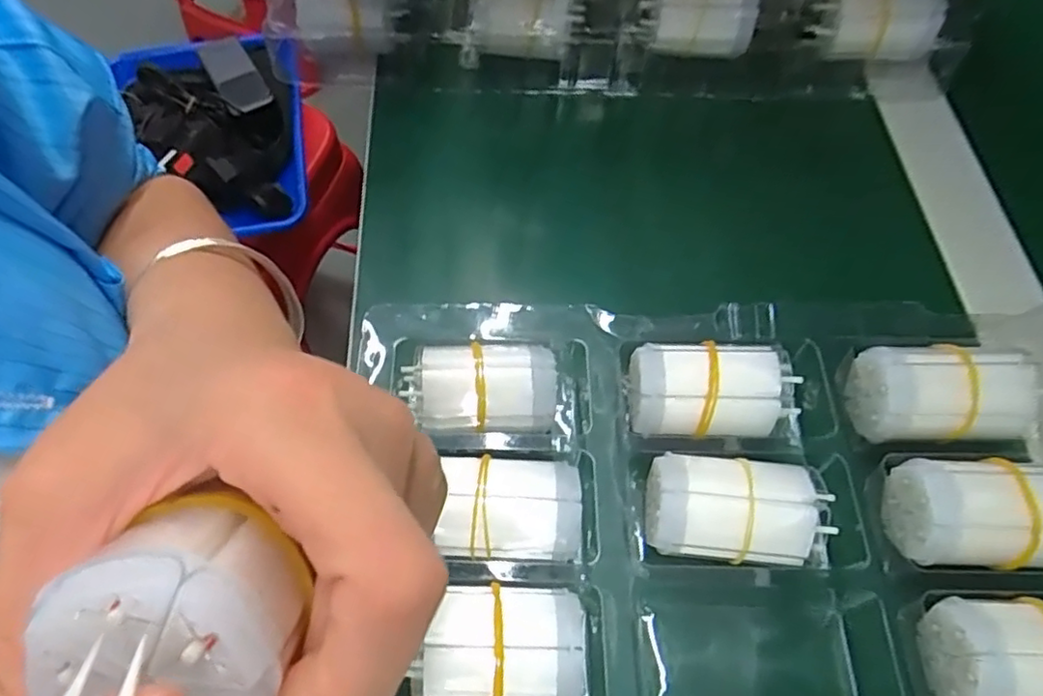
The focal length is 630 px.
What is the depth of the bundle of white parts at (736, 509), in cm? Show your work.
Edge pixels: (643, 513), (831, 527)
Physical size ≈ 7.4 cm
Apparent size = √((831 − 643)² + (527 − 513)²) = 189 px
Distance from the camera = focal length × physical size / apparent size = 630 × 7.4 / 189 = 24.7 cm
